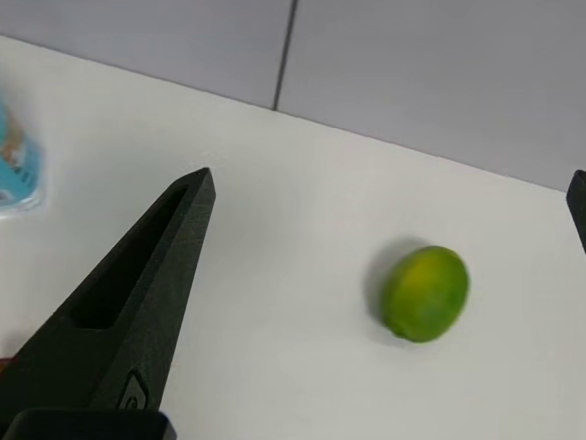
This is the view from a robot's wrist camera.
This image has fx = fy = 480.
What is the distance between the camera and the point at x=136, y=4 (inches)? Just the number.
14.3
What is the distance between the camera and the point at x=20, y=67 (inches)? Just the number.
17.4
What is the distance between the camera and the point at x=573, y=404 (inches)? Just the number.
15.8
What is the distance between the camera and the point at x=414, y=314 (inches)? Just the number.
14.0
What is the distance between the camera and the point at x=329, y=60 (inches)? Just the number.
14.6
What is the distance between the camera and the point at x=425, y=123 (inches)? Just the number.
16.5
